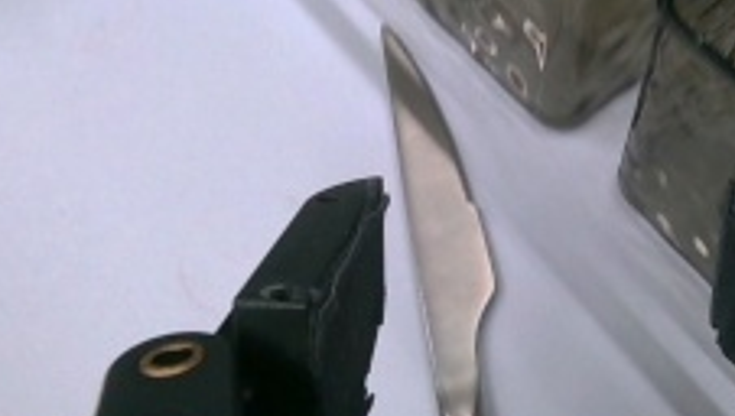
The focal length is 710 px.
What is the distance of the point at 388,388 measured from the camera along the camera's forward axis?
184mm

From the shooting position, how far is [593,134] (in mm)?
204

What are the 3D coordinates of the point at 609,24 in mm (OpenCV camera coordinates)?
(63, -48, 174)

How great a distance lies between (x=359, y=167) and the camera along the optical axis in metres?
0.214

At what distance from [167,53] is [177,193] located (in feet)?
0.181

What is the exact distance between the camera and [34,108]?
0.249m

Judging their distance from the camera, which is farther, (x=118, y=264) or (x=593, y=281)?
(x=118, y=264)

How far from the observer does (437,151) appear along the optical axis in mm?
210

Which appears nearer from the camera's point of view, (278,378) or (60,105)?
(278,378)

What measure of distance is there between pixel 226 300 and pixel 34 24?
0.441 feet

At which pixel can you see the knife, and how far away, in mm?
(443, 277), 192 mm

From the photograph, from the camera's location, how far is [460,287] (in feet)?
0.625

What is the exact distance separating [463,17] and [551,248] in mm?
75

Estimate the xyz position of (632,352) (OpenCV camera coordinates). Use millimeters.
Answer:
(68, 37, 174)

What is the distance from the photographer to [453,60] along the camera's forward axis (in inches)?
8.87

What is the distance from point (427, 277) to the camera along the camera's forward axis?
0.634 ft

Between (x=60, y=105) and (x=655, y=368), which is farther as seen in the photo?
(x=60, y=105)

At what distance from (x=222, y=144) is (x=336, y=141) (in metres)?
0.036
